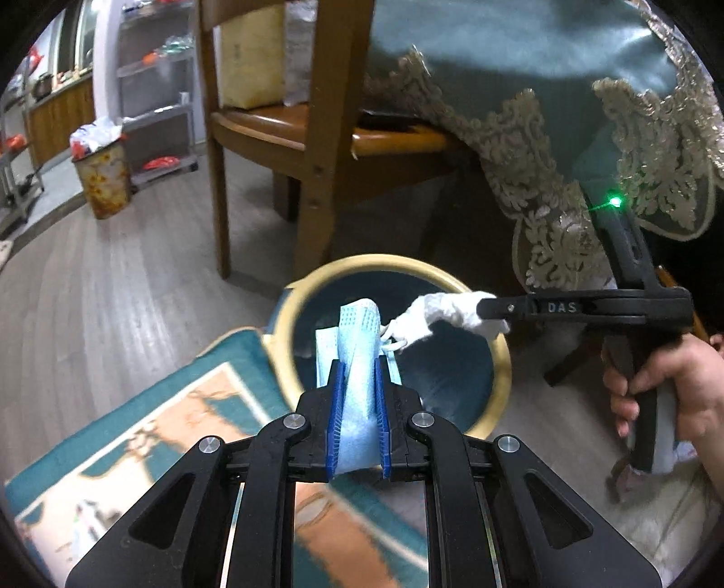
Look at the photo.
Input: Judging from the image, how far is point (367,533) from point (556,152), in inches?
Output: 17.3
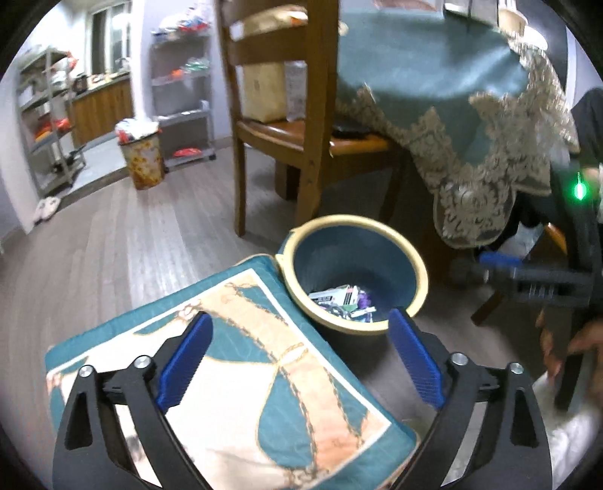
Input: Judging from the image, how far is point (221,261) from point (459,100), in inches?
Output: 29.2
